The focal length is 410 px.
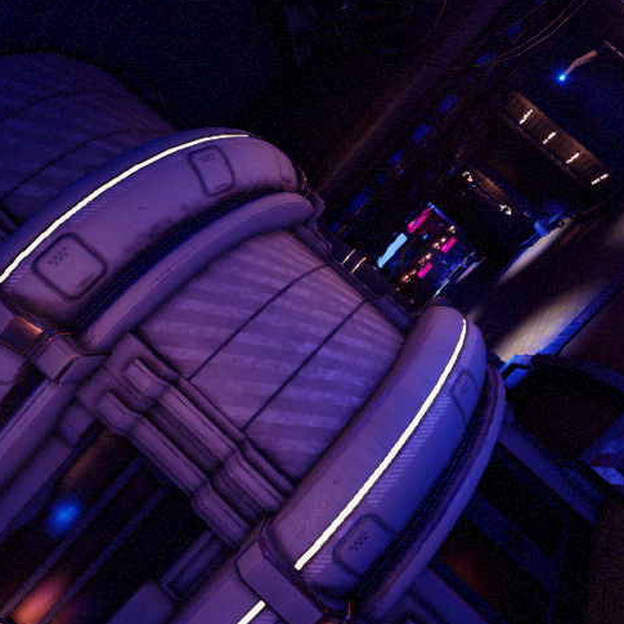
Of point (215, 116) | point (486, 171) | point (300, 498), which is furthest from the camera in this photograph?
point (486, 171)

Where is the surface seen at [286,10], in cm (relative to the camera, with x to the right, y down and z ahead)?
(-69, -771, 1131)

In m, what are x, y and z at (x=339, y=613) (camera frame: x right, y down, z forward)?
(0.29, 3.30, 4.25)

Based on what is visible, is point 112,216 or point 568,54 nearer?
point 112,216

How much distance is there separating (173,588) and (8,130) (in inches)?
276

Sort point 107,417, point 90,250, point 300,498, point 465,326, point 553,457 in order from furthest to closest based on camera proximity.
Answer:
point 553,457
point 465,326
point 107,417
point 90,250
point 300,498

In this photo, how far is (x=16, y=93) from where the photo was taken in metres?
6.42

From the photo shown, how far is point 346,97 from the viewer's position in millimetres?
13548

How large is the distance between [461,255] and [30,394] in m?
63.8

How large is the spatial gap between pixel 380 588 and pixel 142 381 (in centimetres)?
383

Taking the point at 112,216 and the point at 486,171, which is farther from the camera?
the point at 486,171

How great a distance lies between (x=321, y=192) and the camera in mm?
14026

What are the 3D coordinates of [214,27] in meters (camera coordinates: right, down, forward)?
(-2.32, -6.63, 10.22)

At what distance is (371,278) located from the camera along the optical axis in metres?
13.4

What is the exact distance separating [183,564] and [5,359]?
11.5 feet

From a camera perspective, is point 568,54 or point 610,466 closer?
point 610,466

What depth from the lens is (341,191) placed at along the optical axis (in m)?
16.1

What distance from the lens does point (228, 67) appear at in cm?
1158

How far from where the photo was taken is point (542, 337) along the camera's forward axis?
51.5 feet

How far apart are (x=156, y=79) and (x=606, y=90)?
19.6m

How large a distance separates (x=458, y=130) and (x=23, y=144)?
16.7 metres

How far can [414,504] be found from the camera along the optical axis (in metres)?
4.64

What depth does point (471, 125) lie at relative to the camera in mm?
18077
